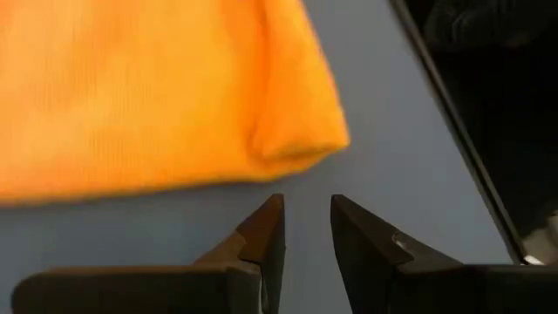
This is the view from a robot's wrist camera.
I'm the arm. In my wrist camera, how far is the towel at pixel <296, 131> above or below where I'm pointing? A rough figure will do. 1 in up
